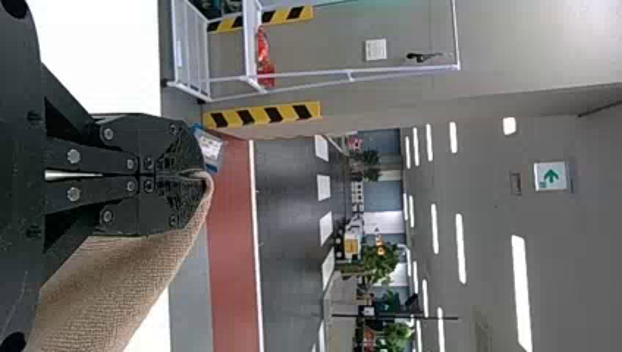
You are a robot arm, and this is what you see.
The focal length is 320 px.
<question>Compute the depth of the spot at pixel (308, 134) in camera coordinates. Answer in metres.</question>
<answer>2.63 m</answer>
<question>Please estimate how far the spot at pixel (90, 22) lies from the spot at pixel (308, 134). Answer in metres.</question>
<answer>2.31 m</answer>
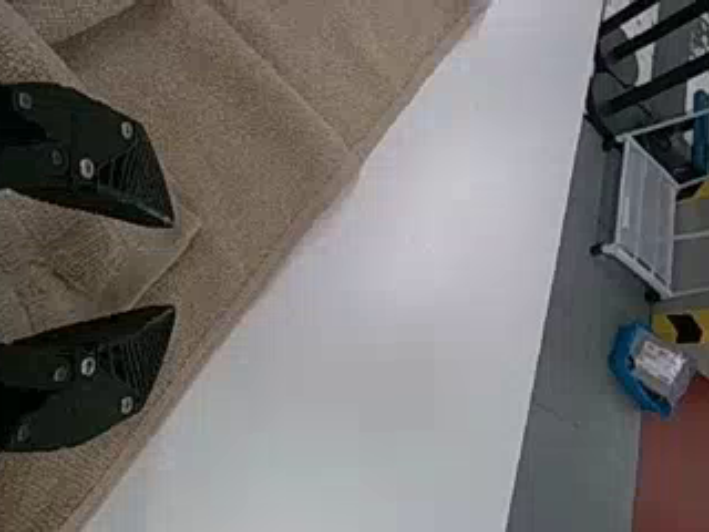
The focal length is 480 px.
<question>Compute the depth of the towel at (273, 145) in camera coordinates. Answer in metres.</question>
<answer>0.25 m</answer>
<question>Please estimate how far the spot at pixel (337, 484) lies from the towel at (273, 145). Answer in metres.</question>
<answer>0.18 m</answer>
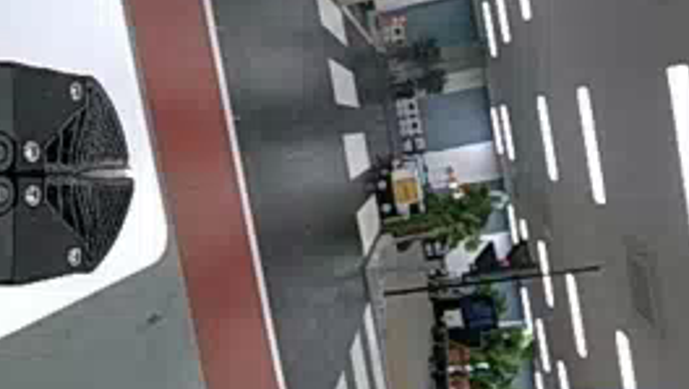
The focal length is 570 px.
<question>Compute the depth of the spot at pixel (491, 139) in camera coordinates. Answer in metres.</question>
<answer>11.11 m</answer>
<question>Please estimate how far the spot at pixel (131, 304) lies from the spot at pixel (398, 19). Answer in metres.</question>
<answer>10.02 m</answer>
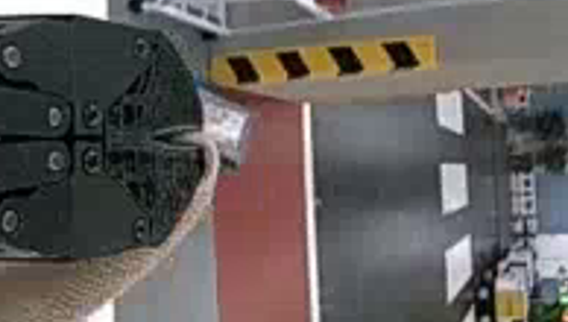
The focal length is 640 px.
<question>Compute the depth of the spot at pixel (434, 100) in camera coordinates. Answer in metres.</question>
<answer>6.44 m</answer>
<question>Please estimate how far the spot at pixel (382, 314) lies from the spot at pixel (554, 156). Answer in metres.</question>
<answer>9.30 m</answer>
